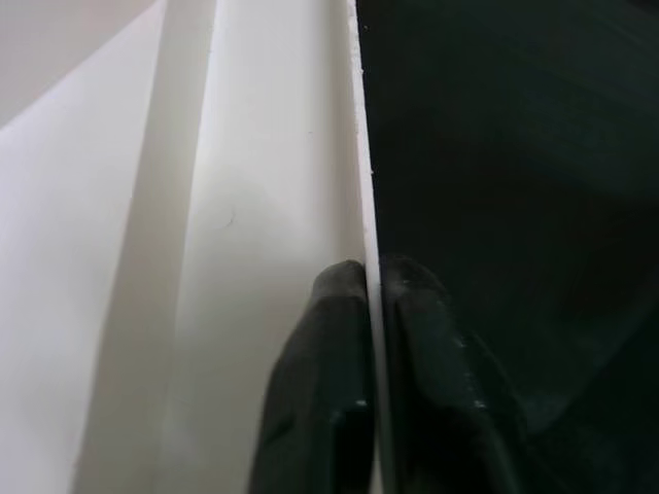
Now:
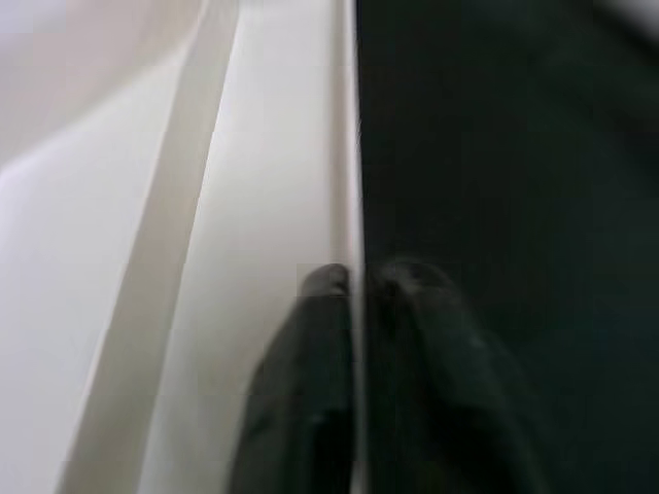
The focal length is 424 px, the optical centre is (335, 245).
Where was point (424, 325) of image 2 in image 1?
on the gripper
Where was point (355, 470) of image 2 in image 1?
on the gripper
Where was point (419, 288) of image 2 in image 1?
on the gripper
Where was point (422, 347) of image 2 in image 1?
on the gripper
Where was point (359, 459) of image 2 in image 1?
on the gripper
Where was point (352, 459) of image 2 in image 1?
on the gripper
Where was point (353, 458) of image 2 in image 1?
on the gripper
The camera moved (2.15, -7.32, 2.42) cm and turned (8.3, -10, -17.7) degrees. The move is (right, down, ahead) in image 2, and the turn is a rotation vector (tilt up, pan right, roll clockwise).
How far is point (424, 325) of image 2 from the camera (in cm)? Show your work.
In image 1: it moves with the camera, so can't triangulate
Estimated depth ≈ 6.5 cm
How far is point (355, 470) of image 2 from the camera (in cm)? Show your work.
In image 1: it moves with the camera, so can't triangulate
Estimated depth ≈ 6.6 cm
